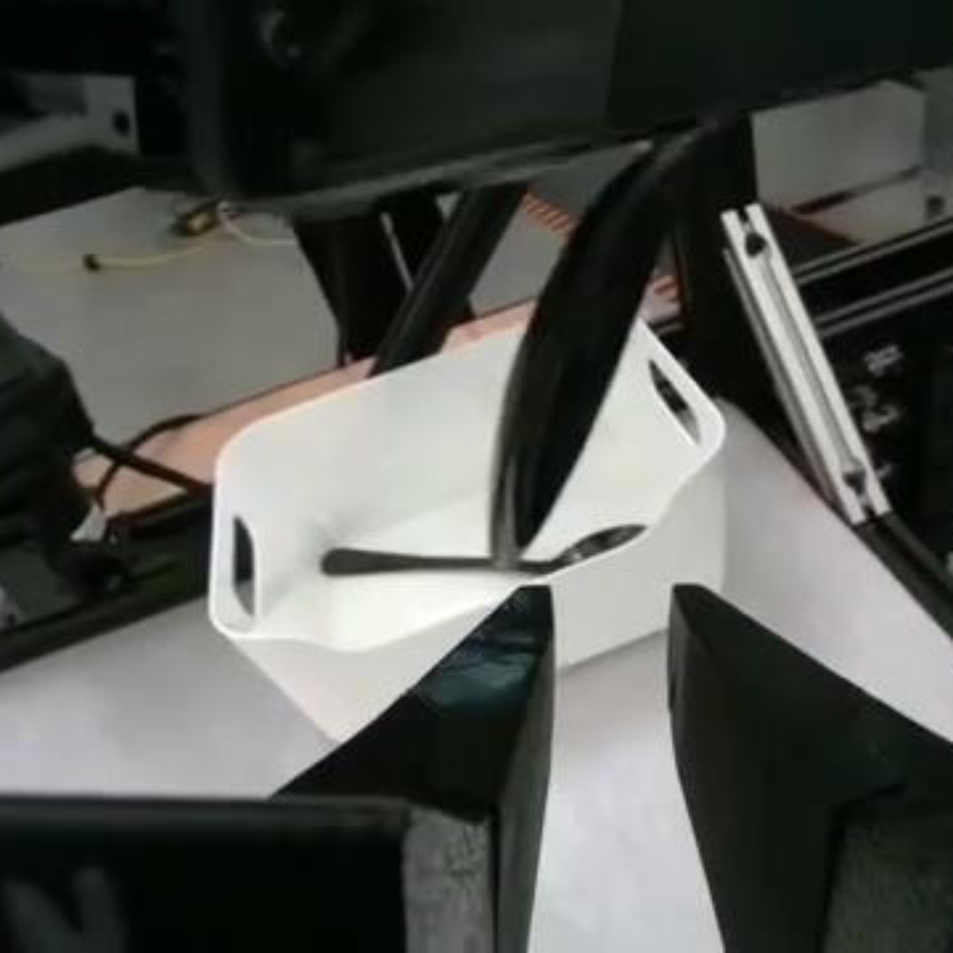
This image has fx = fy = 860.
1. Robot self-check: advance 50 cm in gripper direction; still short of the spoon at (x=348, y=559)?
No.
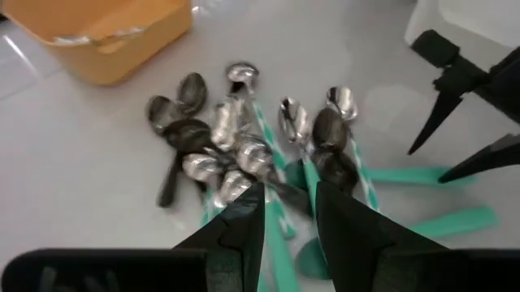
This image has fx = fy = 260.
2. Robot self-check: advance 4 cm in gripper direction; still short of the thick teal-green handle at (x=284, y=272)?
Yes.
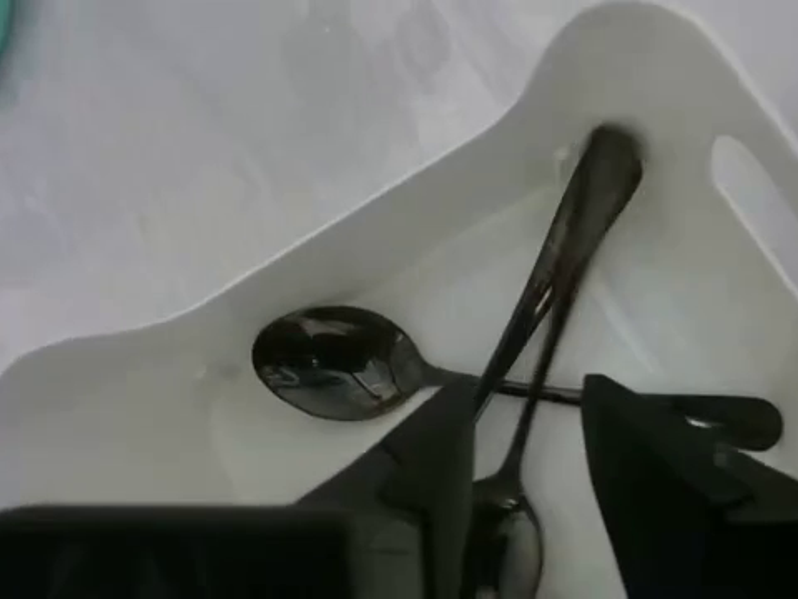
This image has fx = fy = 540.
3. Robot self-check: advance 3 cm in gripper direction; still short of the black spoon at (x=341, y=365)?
Yes.
